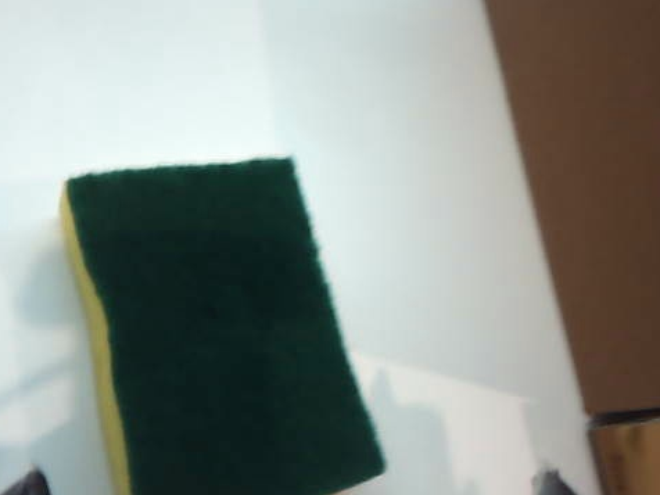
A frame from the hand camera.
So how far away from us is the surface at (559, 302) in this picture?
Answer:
The distance between the lens and the surface at (559, 302) is 26.8 centimetres.
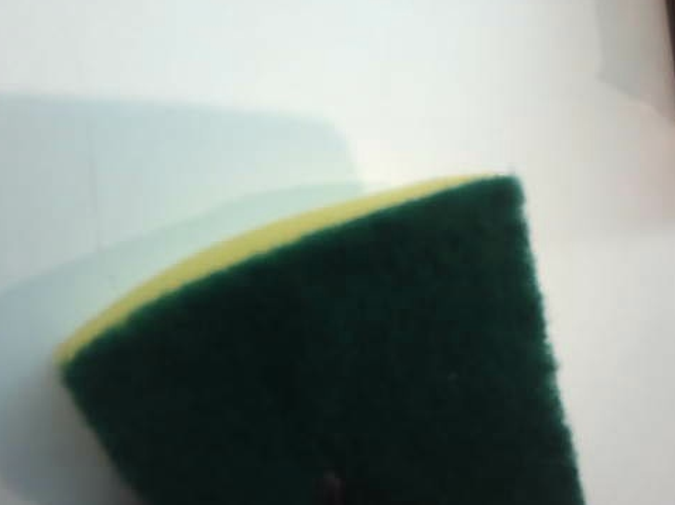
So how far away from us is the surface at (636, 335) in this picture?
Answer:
The distance between the lens and the surface at (636, 335) is 15.4 centimetres.
